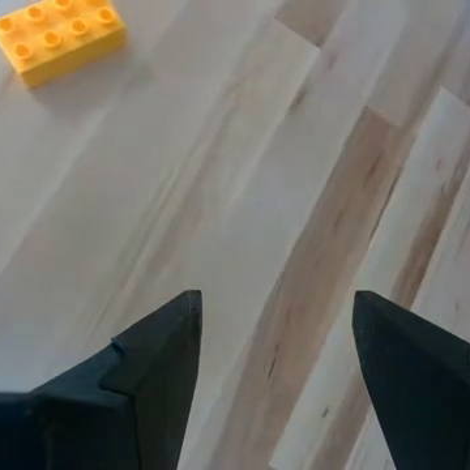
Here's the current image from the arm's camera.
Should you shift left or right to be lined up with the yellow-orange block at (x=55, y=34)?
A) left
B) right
A
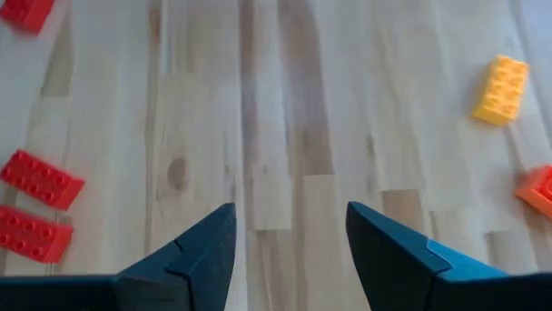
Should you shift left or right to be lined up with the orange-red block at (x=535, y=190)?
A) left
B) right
B
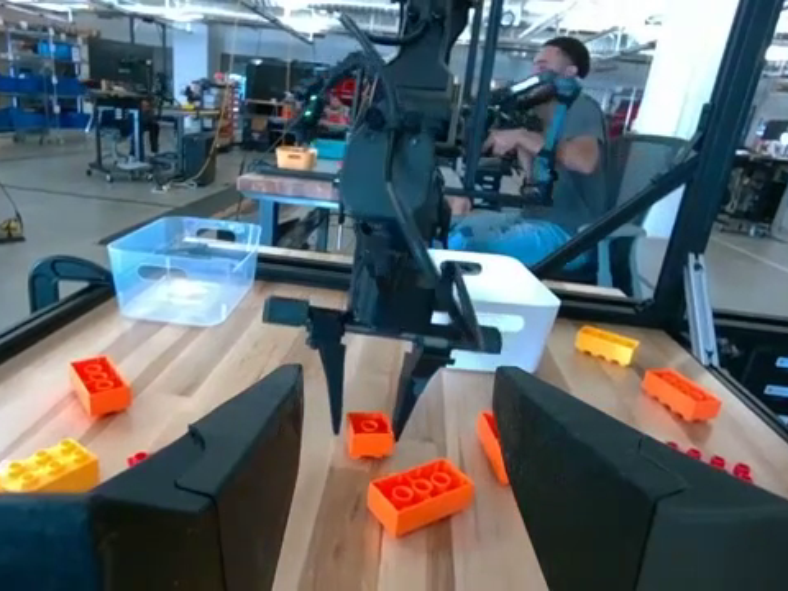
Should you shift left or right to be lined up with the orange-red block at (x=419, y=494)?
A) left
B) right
B
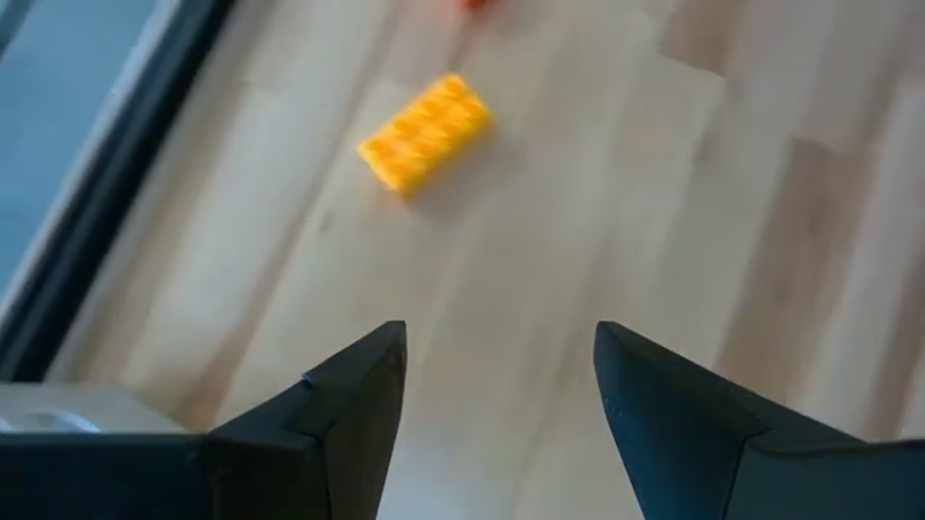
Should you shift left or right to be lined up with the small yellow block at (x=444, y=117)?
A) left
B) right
A
